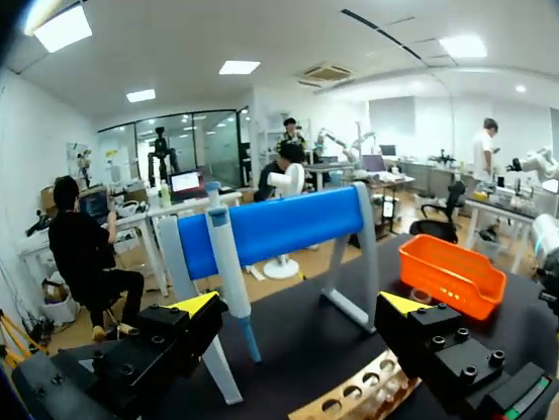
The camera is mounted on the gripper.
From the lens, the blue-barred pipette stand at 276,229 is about 0.26 meters away.
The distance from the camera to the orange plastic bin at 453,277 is 0.32 meters.
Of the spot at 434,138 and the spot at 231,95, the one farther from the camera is the spot at 231,95.
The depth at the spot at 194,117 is 5.07 meters.
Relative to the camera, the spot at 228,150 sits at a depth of 5.74 meters.
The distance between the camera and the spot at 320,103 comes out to 5.07 meters.
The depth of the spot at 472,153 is 3.13 meters.
